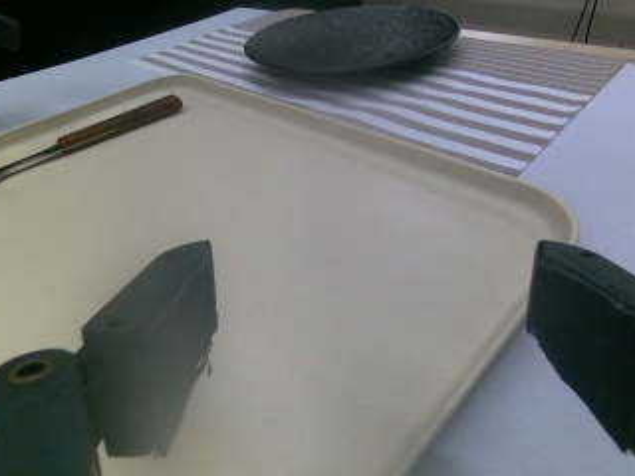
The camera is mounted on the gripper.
**If you measured straight from the spot at pixel (473,135) to the spot at pixel (574,371) with a ruler, what would you get in centimeters?**
23

**distance camera the spot at pixel (574,371)
Answer in centimeters.**
8

**Which has the larger depth value, the spot at pixel (473,135) or the spot at pixel (520,90)?**
spot at pixel (520,90)

**Compute the norm of the vector from the spot at pixel (199,258) to the spot at pixel (568,149). Answer in centimeters.**
25

